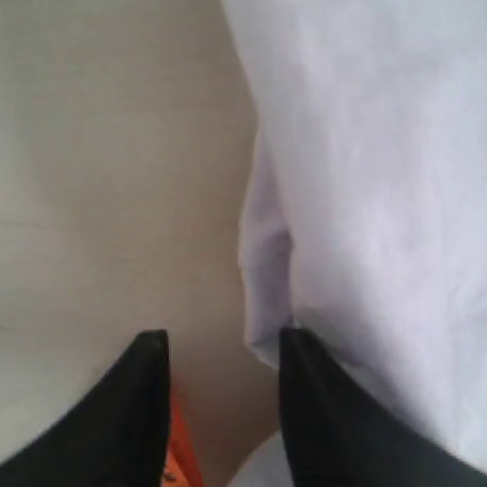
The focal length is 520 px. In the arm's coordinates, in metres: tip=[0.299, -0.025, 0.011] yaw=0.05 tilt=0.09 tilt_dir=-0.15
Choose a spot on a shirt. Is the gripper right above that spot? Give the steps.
Shirt: pixel (413, 188)
Going straight down, the gripper lands at: (216, 303)
Offset right in the picture ≈ 0.051 m
Offset up in the picture ≈ 0.034 m
Picture right, in the arm's axes = (cos(yaw), sin(yaw)) = (cos(0.05), sin(0.05)) = (0.999, 0.050)
Picture up, in the arm's axes = (-sin(yaw), cos(yaw)) = (-0.050, 0.999)
Move = offset right × picture right + offset up × picture up = 0.051 × (0.999, 0.050) + 0.034 × (-0.050, 0.999) = (0.049, 0.037) m
Goal = tip + move = (0.299, -0.025) + (0.049, 0.037) = (0.348, 0.012) m
Length of the move = √(0.049² + 0.037²) = 0.061 m
Lined up (within 0.02 m)? 0.061 ≥ 0.02, so no
